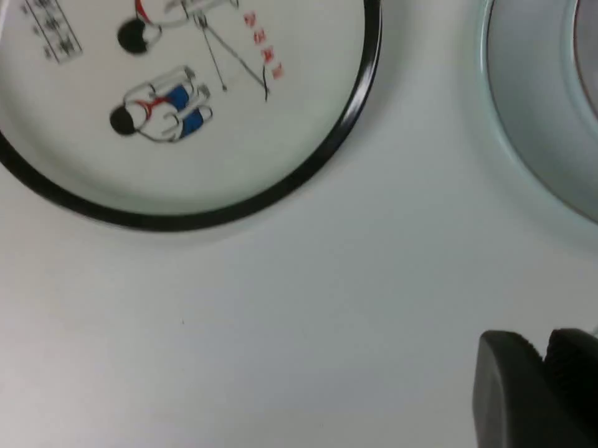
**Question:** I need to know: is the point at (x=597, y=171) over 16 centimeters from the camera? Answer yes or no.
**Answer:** yes

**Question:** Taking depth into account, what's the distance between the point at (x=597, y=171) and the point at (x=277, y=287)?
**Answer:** 15.7 centimeters or so.

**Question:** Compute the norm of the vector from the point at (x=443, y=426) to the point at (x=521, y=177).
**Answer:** Roughly 12.4 centimeters.

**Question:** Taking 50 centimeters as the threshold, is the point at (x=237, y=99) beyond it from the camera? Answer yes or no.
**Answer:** no

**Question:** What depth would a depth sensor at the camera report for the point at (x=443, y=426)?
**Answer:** Estimated at 26.5 centimeters.

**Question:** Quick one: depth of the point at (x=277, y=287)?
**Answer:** That's 26.7 centimeters.

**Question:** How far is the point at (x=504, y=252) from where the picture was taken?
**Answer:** About 26.6 centimeters from the camera.

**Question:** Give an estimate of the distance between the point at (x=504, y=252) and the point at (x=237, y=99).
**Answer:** About 14.6 centimeters apart.

